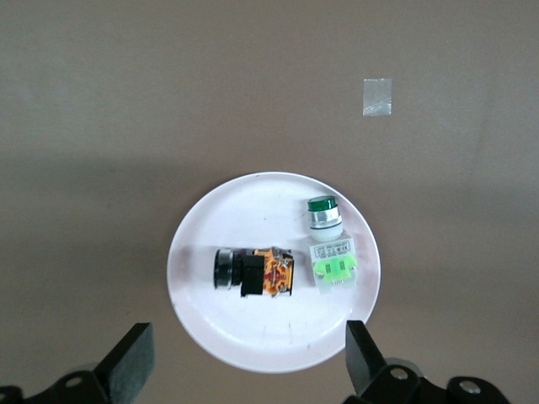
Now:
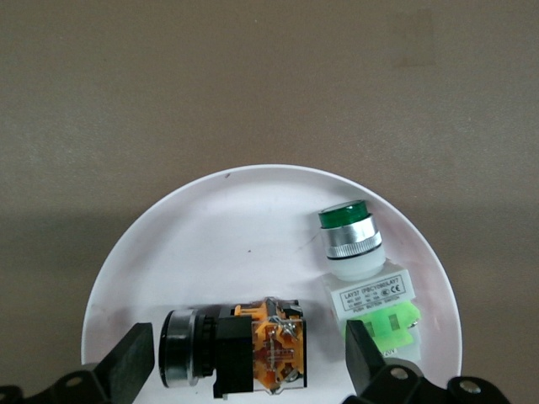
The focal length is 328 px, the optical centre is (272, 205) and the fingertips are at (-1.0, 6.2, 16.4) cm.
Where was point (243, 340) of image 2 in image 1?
[259, 268]
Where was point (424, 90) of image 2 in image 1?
[381, 131]
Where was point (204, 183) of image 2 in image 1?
[243, 179]
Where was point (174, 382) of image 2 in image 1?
[220, 286]
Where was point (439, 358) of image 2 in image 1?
[366, 287]
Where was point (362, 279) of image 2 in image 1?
[328, 241]
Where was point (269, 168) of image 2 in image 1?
[281, 174]
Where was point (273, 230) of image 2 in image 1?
[280, 208]
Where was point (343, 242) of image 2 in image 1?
[319, 220]
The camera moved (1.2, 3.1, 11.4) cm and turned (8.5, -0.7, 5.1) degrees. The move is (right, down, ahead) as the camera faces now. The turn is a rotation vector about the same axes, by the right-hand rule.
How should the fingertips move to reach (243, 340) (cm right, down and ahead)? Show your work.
Match in image 1: (259, 268)
Lens distortion: small
With the camera's turn undone = (259, 268) rotated by (-8.5, 0.7, -5.1) degrees = (271, 321)
Disparity in x = 271 - 243 = 28 px
Pixels from centre = 271 - 272 = -1 px
Depth = (focal length × move right - pixels from centre × move ahead) / disparity = (328 × 1.2 - (-1) × 11.4) / 28 = (393.6 - (-11.4)) / 28 = 405 / 28 = 14.5 cm
Right of the camera = (x - centre x) × depth / focal length = (243 - 272) × 14.5 / 328 = -1.3 cm
Down from the camera = (y - centre y) × depth / focal length = (340 - 205) × 14.5 / 328 = 6.0 cm
Offset = (right, down, depth) - fingertips = (-1.3, 6.0, 14.5) - (-1.0, 6.2, 16.4) = (-0.3, -0.2, -1.9) cm
Between the fingers? yes
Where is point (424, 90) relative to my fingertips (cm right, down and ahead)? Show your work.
Match in image 1: (381, 131)
Lens distortion: small
With the camera's turn undone = (381, 131) rotated by (-8.5, 0.7, -5.1) degrees = (378, 171)
Disparity in y = 171 - 90 = 81 px
Pixels from centre = 171 - 205 = -34 px
Depth = (focal length × move down - pixels from centre × move ahead) / disparity = (328 × 3.1 - (-34) × 11.4) / 81 = (1016.8 - (-387.6)) / 81 = 1404.4 / 81 = 17.3 cm
Right of the camera ≈ 8.2 cm
Down from the camera ≈ -6.2 cm
Offset = (right, down, depth) - fingertips = (8.2, -6.2, 17.3) - (-1.0, 6.2, 16.4) = (9.2, -12.4, 0.9) cm
Between the fingers? no
